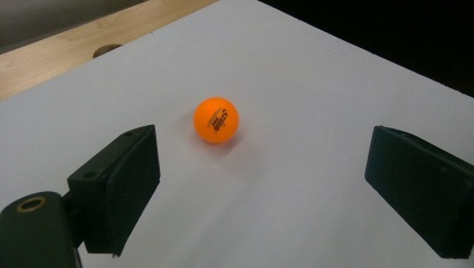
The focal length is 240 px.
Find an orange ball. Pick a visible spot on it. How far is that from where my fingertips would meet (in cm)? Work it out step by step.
Where the fingertips would meet: pixel (258, 138), depth ≈ 11.2 cm
Orange ball: pixel (216, 114), depth ≈ 19.8 cm
Forward = object depth - fingertip depth = 19.8 - 11.2 = 8.6 cm
Right of the fingertips ≈ -2.7 cm
Down from the fingertips ≈ -1.8 cm
Distance = √(forward² + right² + down²) = √(8.6² + (-2.7)² + (-1.8)²) = 9.2 cm
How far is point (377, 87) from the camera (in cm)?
30.7
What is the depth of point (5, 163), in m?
0.188
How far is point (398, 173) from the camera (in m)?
0.083
